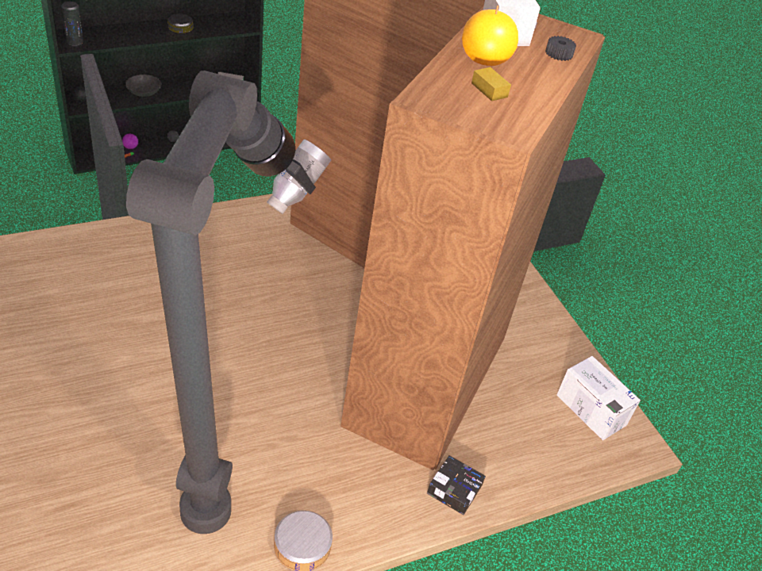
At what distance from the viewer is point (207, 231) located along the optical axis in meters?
1.741

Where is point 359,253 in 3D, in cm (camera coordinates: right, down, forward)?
(-4.4, -6.4, 170.2)

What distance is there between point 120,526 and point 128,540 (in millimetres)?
28

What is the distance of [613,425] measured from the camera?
1.462 m

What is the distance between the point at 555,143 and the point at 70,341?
35.53 inches

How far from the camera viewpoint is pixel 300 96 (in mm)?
1571

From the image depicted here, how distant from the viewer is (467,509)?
1343mm

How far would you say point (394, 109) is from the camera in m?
0.999

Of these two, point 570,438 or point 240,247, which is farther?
point 240,247

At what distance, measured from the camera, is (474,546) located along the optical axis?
2.210 metres

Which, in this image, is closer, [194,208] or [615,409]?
[194,208]

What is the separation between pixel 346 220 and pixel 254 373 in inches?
14.61

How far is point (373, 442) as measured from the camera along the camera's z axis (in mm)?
1418

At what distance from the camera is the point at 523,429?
1477 mm

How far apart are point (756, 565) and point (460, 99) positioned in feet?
5.995

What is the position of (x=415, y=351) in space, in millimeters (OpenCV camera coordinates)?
(50, 96, 1237)

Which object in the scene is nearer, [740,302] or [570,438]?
[570,438]
